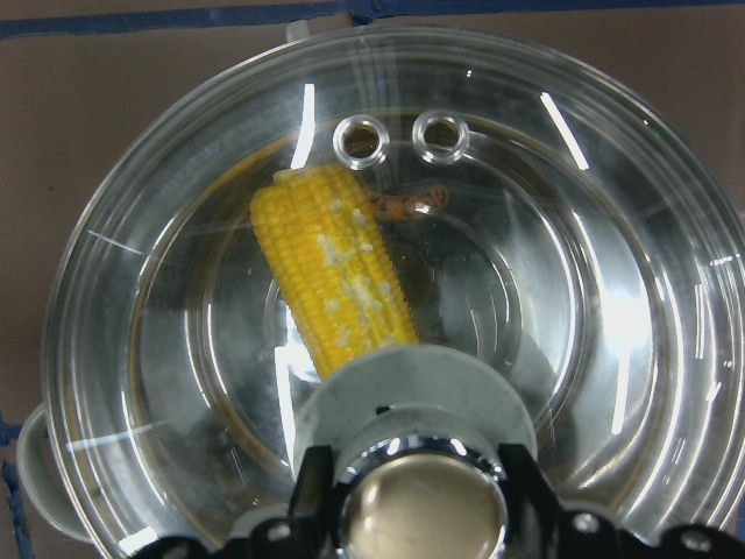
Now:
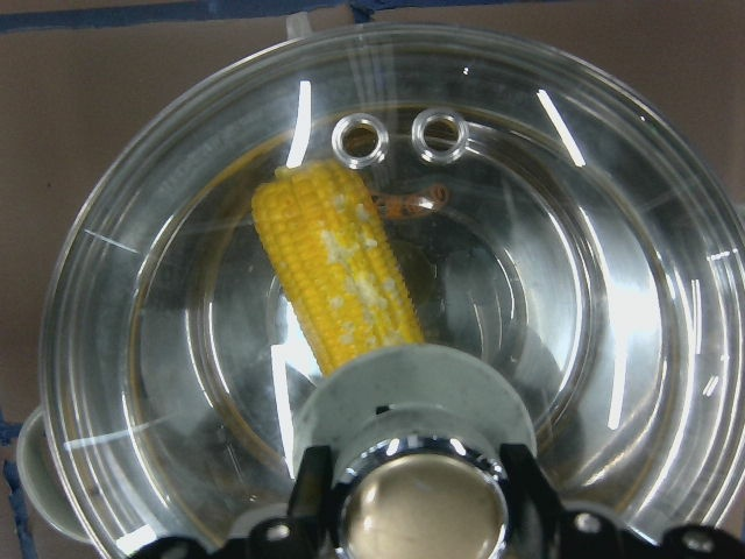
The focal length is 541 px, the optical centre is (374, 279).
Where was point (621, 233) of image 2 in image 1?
[612, 238]
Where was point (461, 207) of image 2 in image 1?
[458, 212]
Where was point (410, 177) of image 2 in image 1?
[410, 180]
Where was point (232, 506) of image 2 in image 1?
[232, 507]
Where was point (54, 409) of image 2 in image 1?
[56, 410]
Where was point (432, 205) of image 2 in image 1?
[428, 210]
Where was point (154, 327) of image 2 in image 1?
[152, 329]
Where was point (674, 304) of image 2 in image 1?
[663, 307]
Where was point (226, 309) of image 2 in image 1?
[226, 310]
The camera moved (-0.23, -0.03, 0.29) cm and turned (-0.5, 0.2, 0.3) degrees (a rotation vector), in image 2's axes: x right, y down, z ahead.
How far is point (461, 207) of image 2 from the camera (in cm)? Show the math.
Same point in image 1: (458, 212)
Lens distortion: small
With the camera's turn undone = (458, 212) rotated by (0.5, -0.2, -0.3) degrees = (456, 207)
Parallax in x = 456 - 461 = -5 px, too small to triangulate
Estimated depth ≈ 26.1 cm
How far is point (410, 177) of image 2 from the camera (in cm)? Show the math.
Same point in image 1: (410, 180)
Lens distortion: small
With the camera's turn undone = (410, 180) rotated by (0.5, -0.2, -0.3) degrees = (408, 175)
Parallax in x = 408 - 410 = -2 px, too small to triangulate
Estimated depth ≈ 24.1 cm
